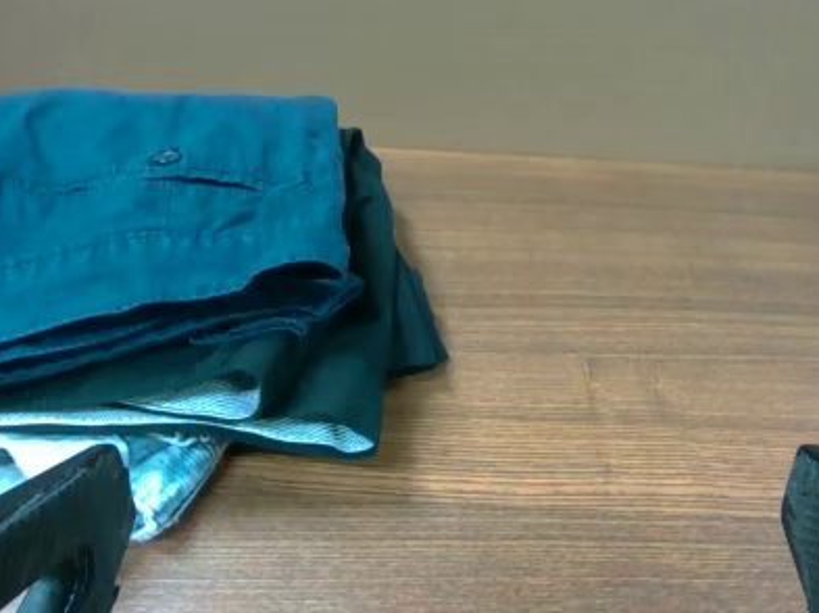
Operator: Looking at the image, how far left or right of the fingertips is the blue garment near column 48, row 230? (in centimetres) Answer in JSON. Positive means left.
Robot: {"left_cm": 18.4}
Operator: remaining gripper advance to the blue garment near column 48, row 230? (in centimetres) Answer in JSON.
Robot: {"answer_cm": 19.8}
